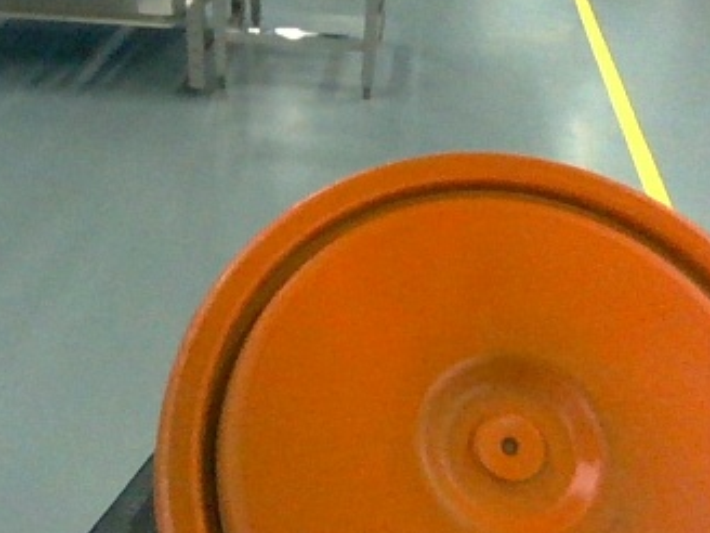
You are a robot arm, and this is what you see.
Input: What distance separates the point at (x=107, y=527) from the orange cap at (x=505, y=449) (centimeters)?
Output: 3.6 centimetres
Input: distance from camera to the orange cap at (x=505, y=449) (centimeters)?
Output: 6.8 centimetres
Input: Along the viewing direction, how far away is the point at (x=516, y=384) (centimeters)?
Output: 6.8 centimetres
Input: What's the camera's distance to the point at (x=399, y=503) (centimeters)?
Output: 6.7 centimetres
Input: Looking at this photo, what's the depth of the point at (x=362, y=289) (centimeters)?
Output: 6.7 centimetres
Input: Between the point at (x=665, y=440) and the point at (x=451, y=373), what's the distance (centimeters)?
Output: 1.7 centimetres
Input: What's the straight distance from the point at (x=516, y=384) over to the point at (x=399, y=503) (centimeters)?
Output: 1.3 centimetres
